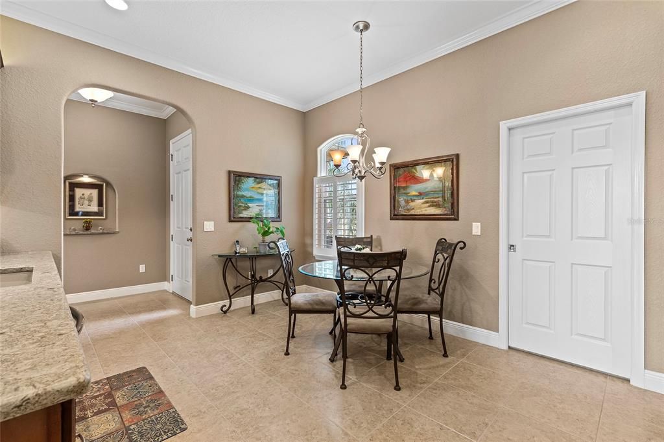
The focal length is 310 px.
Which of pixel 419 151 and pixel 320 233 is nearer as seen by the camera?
pixel 419 151

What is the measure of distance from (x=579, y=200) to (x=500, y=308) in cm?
117

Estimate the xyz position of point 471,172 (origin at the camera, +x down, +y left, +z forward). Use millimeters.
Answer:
(-504, -1433, 3166)

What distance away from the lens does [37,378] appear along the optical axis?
1.94 ft

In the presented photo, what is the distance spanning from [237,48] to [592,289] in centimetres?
414

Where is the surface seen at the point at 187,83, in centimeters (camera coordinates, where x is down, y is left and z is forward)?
(-171, 179, 381)

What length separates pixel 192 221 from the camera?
3.99 metres

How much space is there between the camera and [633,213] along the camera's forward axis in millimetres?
2303

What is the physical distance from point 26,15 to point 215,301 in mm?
3432

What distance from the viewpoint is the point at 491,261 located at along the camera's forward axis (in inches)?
119

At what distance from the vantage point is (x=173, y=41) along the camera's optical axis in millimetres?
3273

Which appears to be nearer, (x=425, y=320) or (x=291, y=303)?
(x=291, y=303)

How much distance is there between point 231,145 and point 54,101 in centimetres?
182

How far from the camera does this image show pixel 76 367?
640mm

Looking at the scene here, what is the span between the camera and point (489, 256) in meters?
3.03

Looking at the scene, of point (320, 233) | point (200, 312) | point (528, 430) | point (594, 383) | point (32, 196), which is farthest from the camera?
point (320, 233)

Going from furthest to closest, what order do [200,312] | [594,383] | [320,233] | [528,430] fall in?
1. [320,233]
2. [200,312]
3. [594,383]
4. [528,430]

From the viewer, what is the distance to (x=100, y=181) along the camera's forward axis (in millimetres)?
4766

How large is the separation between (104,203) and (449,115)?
16.8ft

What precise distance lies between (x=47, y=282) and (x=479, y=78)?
3.71m

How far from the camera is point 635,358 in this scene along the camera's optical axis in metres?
2.28

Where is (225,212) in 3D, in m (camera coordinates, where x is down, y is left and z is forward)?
(-0.12, 1.46, 4.21)
